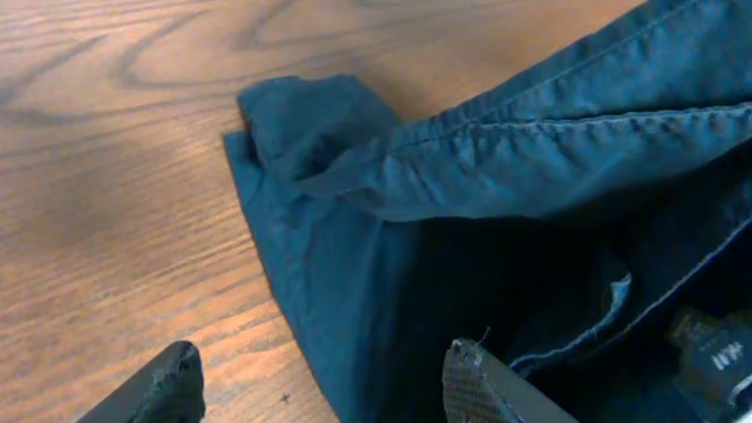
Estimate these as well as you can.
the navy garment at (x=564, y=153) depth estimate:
20.2 centimetres
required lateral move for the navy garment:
right
